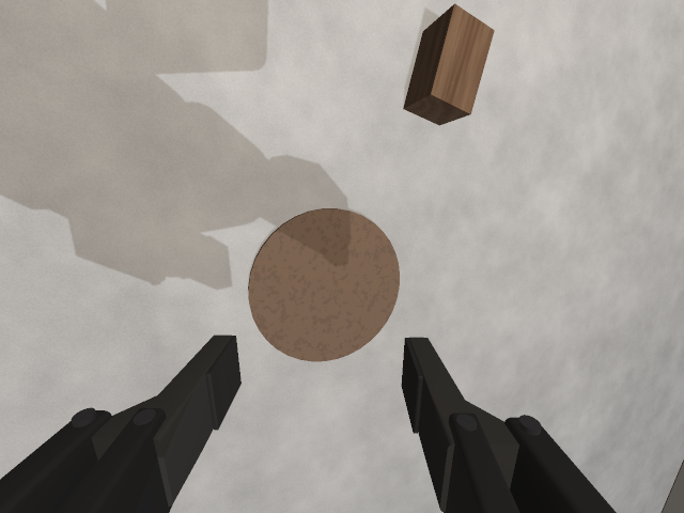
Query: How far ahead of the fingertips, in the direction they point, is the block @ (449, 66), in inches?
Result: 3.4 inches
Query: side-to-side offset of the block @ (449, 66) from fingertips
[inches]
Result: 2.6 inches to the right
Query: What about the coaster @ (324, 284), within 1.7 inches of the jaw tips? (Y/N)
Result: N
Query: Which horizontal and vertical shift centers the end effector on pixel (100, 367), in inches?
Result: 4.7 inches to the left / 1.1 inches down
